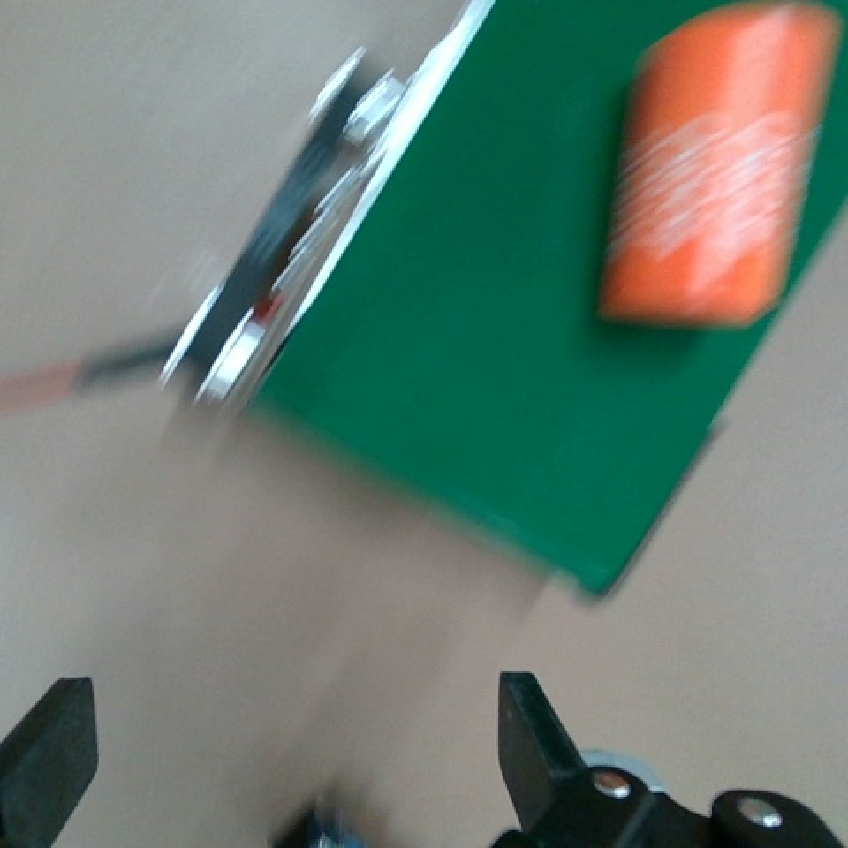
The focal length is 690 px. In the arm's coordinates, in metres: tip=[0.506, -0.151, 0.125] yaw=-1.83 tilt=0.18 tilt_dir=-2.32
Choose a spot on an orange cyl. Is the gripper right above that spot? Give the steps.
Orange cyl: pixel (730, 89)
Going straight down, the gripper lands at: (270, 523)
Gap right in the image ≈ 0.135 m
Gap up in the image ≈ 0.153 m
Image right, in the arm's axes = (cos(yaw), sin(yaw)) = (cos(-1.83), sin(-1.83)) = (-0.256, -0.967)
Image up, in the arm's axes = (-sin(yaw), cos(yaw)) = (0.967, -0.256)
Move = gap right · image right + gap up · image up = 0.135 · (-0.256, -0.967) + 0.153 · (0.967, -0.256) = (0.113, -0.170) m
Target = tip + move = (0.506, -0.151) + (0.113, -0.170) = (0.619, -0.321) m
Length of the move = √(0.113² + (-0.170)²) = 0.204 m
Lined up (within 0.02 m)? 0.204 ≥ 0.02, so no
